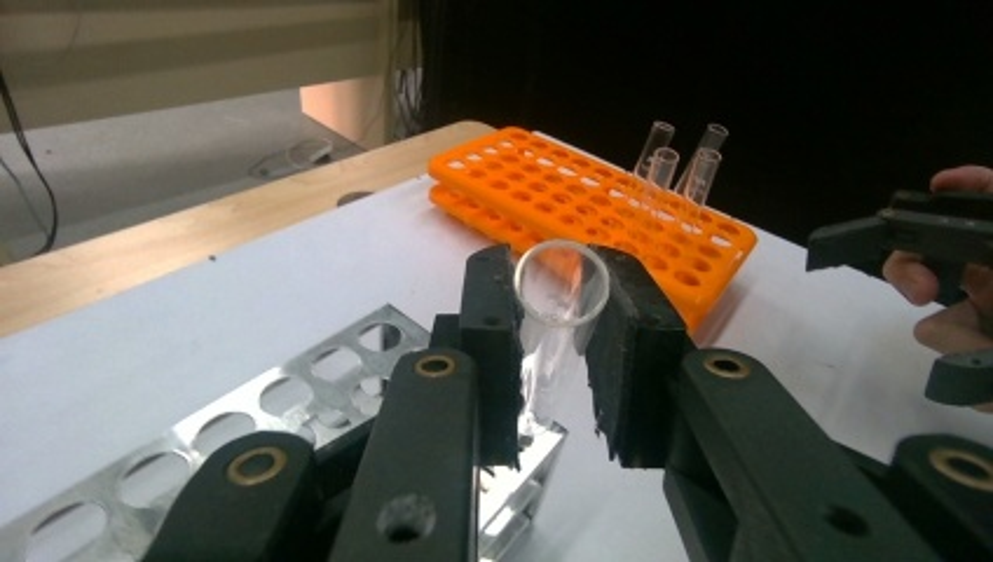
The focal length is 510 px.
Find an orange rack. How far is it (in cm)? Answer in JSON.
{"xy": [525, 188], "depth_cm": 39.6}
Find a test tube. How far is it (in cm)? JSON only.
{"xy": [553, 333], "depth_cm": 9.0}
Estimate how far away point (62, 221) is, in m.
1.449
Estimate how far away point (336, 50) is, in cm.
161.4
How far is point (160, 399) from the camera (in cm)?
26.3
